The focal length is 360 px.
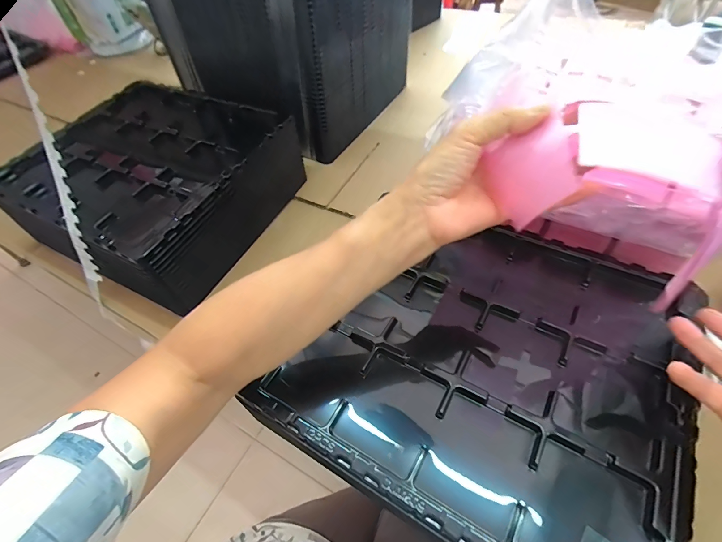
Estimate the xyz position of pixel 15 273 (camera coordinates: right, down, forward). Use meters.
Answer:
(-1.780, 0.016, 1.756)

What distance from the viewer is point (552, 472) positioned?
0.527m

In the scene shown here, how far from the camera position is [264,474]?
102.9 cm

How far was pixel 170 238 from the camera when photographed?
0.427 metres

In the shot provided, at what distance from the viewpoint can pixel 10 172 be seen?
52.1 cm

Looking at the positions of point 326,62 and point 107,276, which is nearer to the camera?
point 107,276

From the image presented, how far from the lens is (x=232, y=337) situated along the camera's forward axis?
26.7cm

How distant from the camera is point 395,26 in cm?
69.2

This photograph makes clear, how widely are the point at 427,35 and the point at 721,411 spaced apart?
1.023 m

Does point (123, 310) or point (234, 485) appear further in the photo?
point (234, 485)

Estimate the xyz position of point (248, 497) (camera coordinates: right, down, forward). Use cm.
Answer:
(-32.3, 65.1, 99.5)

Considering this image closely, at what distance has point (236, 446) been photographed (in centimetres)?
100.0

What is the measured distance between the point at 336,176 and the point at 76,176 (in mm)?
401

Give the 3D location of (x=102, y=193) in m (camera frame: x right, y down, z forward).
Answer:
(-0.370, -0.111, 0.497)

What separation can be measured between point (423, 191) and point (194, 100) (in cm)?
50.0

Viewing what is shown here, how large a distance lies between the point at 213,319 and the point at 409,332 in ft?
1.136

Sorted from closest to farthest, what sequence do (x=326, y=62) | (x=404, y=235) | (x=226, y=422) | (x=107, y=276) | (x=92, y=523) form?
(x=92, y=523)
(x=404, y=235)
(x=107, y=276)
(x=326, y=62)
(x=226, y=422)

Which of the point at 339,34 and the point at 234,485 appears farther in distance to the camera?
the point at 234,485

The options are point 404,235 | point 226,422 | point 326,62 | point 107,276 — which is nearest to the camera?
point 404,235

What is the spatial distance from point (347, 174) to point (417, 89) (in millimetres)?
317

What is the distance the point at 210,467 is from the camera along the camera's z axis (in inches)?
37.60

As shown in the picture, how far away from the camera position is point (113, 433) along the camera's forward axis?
209 mm

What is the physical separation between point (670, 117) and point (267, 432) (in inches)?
44.13
